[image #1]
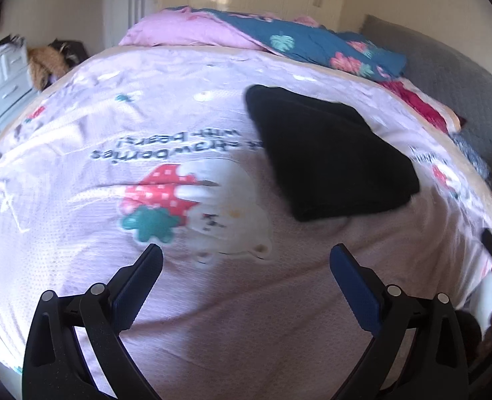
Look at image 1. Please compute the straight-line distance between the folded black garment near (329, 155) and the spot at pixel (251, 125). 0.156 meters.
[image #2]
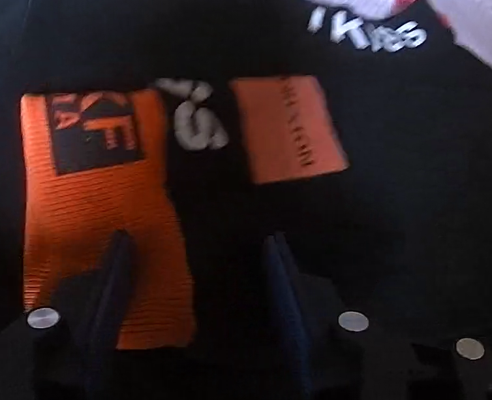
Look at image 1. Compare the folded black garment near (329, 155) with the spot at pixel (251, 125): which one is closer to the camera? The folded black garment near (329, 155).
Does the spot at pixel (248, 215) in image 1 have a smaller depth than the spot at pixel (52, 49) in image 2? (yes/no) No.
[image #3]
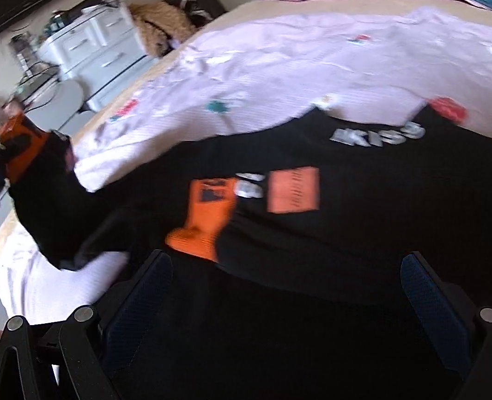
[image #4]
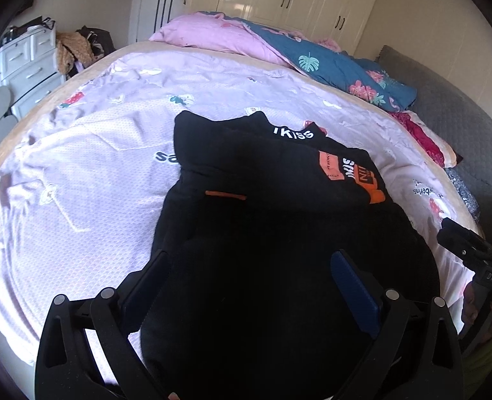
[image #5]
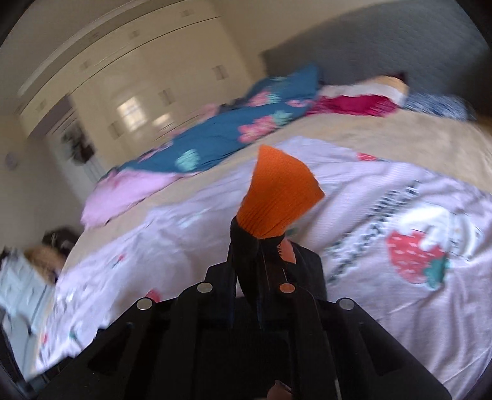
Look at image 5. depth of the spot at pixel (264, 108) 0.904 meters.
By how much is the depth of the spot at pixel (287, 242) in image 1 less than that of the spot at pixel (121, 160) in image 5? 1.994 meters.
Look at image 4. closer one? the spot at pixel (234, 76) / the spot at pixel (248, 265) The spot at pixel (248, 265).
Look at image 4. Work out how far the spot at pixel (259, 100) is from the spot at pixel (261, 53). 0.711 meters.
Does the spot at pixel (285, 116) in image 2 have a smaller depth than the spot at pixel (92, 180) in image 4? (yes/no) Yes.
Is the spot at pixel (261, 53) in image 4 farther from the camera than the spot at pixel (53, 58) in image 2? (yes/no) Yes.
